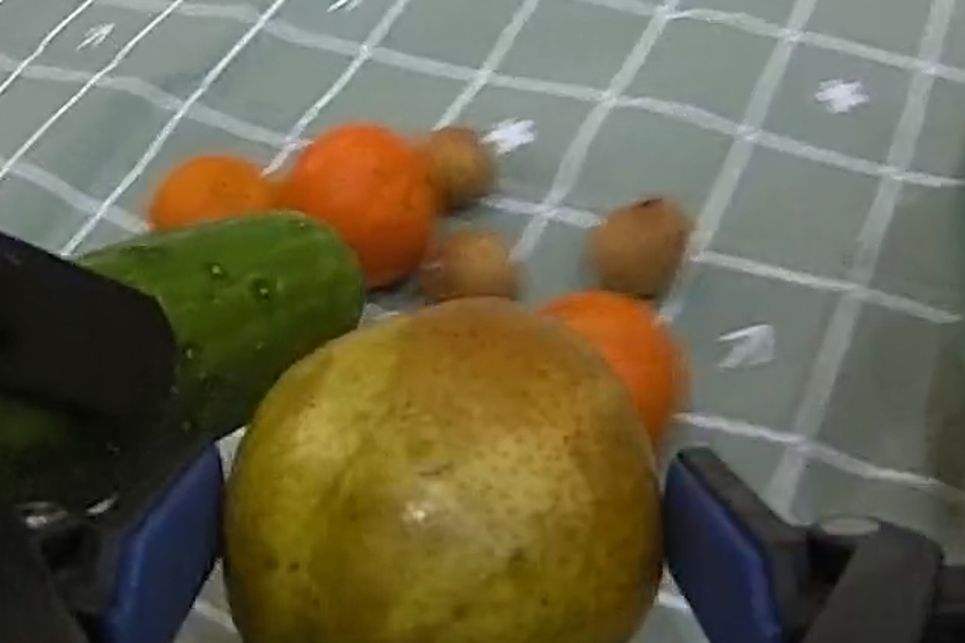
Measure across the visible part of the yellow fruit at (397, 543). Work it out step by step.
Actual size ≈ 5.1 cm
Edges: (233, 613), (646, 440)
Apparent size = √((646 - 233)² + (613 - 440)²) = 448 px
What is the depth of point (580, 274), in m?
0.323
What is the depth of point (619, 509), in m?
0.122
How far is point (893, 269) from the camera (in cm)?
30.3
